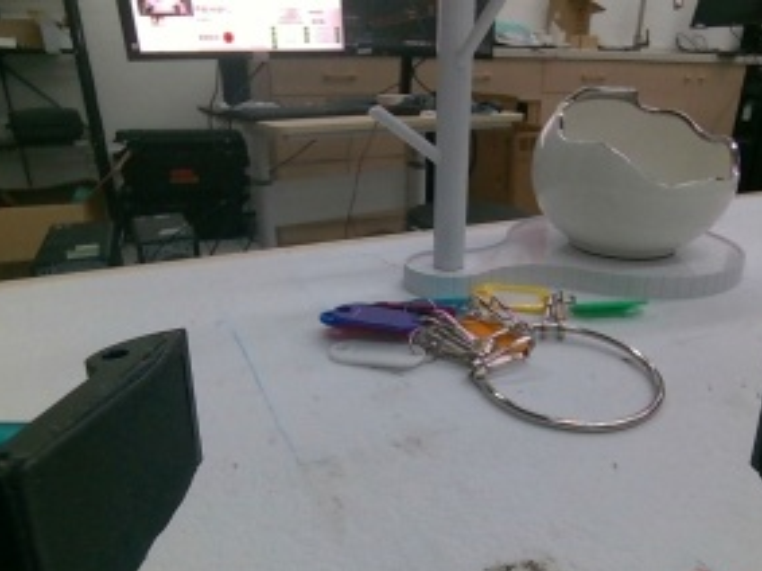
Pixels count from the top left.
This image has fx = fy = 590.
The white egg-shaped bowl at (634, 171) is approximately 12.6cm in width.
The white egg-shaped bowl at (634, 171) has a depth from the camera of 35.3cm.
